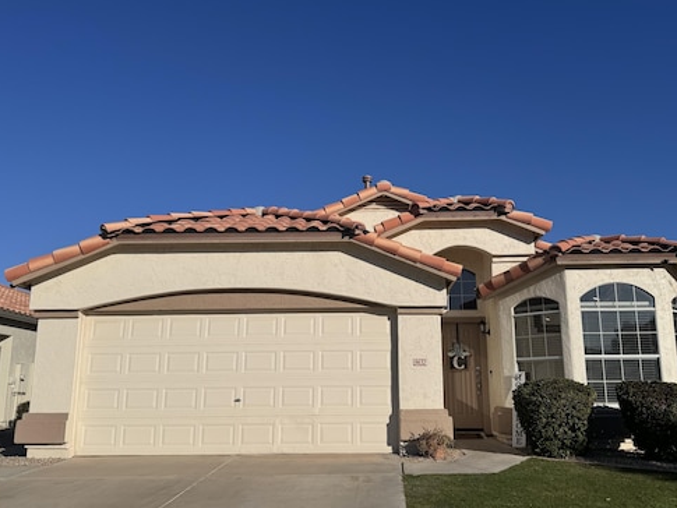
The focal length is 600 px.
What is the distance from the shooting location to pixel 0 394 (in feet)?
59.4

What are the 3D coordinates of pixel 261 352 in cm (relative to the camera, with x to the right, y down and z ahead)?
(-135, 174, 1069)

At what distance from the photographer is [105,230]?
1107 centimetres

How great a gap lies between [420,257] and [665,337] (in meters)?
4.89

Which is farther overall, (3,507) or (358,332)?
(358,332)

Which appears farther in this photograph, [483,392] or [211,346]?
[483,392]

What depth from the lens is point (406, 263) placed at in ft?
35.3

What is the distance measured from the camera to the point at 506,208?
1407cm

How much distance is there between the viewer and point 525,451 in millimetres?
10244

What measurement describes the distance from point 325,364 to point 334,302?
1115 mm

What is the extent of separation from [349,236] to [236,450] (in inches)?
164

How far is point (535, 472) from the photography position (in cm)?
832

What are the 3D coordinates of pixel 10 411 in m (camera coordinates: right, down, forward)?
(-9.70, 4.66, 18.26)

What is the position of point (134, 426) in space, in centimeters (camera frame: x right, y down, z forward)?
(-352, 299, 1058)

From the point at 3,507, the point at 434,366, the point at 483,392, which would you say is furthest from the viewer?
the point at 483,392

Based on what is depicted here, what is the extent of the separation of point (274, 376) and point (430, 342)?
110 inches

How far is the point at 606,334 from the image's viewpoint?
11.1 metres

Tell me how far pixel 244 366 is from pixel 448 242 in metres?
6.15

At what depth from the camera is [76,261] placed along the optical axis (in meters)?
11.1

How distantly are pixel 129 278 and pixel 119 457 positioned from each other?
3.08m

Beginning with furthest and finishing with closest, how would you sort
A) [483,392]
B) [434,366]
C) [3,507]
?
[483,392] → [434,366] → [3,507]

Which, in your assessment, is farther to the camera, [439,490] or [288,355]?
[288,355]

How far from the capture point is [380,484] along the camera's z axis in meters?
7.81
